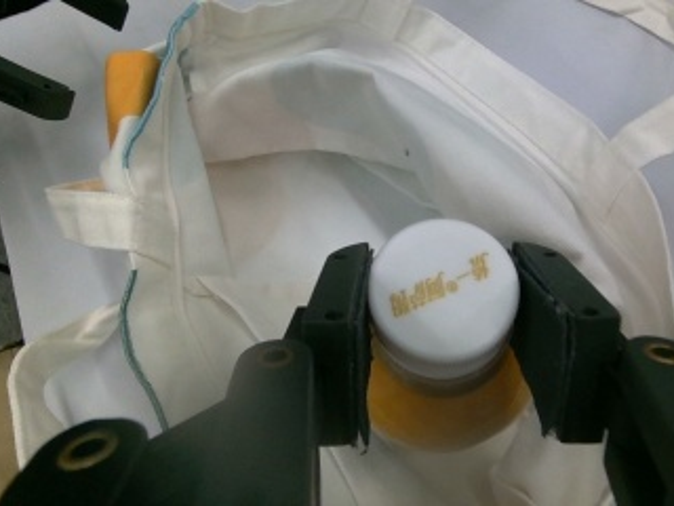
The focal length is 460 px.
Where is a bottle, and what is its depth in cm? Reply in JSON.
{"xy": [447, 388], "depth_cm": 9.8}
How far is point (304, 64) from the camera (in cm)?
21.8
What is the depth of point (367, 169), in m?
0.291
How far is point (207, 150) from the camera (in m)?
0.254
